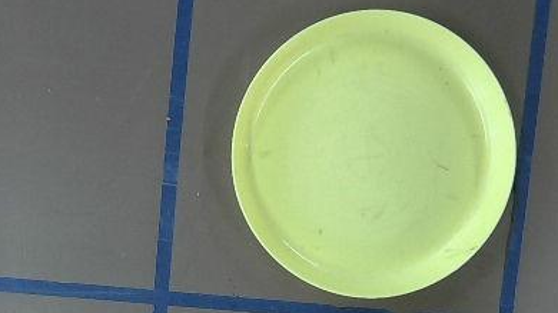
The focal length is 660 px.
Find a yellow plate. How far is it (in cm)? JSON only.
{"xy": [374, 139], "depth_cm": 44.1}
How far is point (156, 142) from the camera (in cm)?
43.9
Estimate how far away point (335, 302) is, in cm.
45.3
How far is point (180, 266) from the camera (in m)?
0.447
